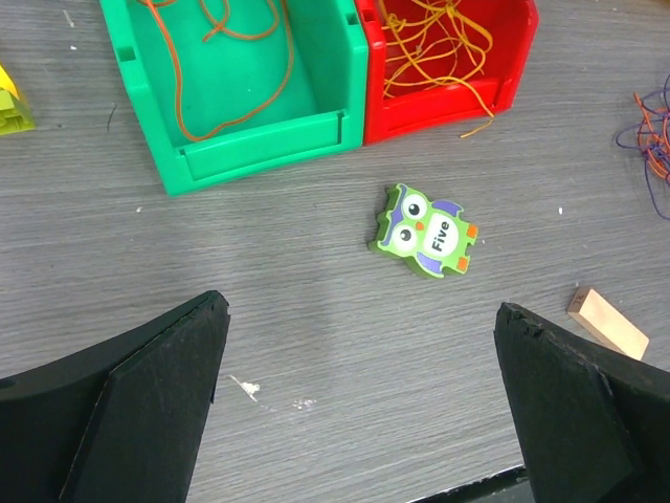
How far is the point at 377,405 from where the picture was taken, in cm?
approximately 31 cm
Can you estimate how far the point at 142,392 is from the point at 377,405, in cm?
approximately 23 cm
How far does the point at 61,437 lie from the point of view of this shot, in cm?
approximately 7 cm
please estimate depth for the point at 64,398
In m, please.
approximately 0.07 m
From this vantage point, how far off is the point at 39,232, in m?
approximately 0.27 m
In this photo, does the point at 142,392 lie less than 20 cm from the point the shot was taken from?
yes
